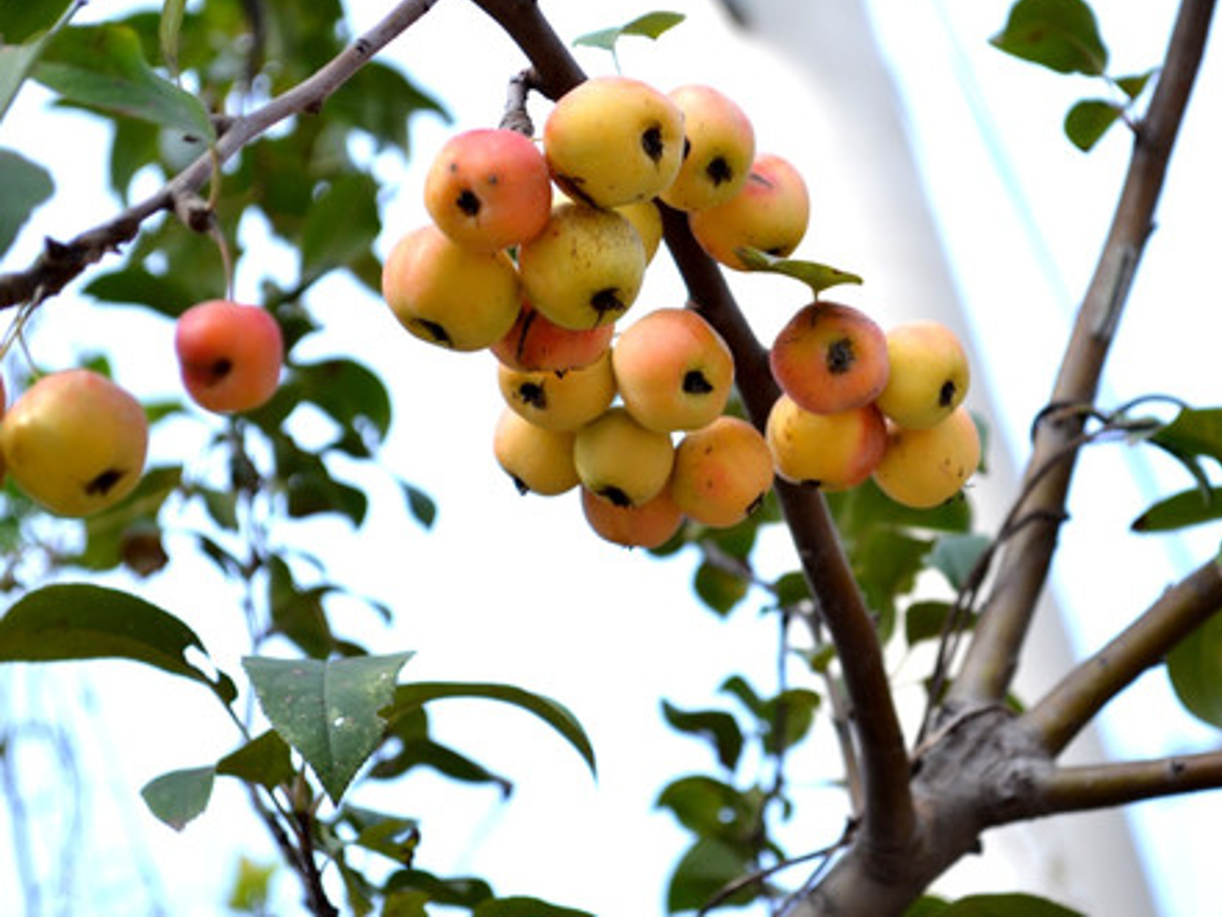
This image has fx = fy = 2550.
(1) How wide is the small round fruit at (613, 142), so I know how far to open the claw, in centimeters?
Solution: 2.5 cm
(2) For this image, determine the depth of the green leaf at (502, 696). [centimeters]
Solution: 57.0 cm
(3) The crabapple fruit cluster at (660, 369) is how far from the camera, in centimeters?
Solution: 50.0 cm
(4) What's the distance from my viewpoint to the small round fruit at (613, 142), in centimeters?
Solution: 46.9 cm
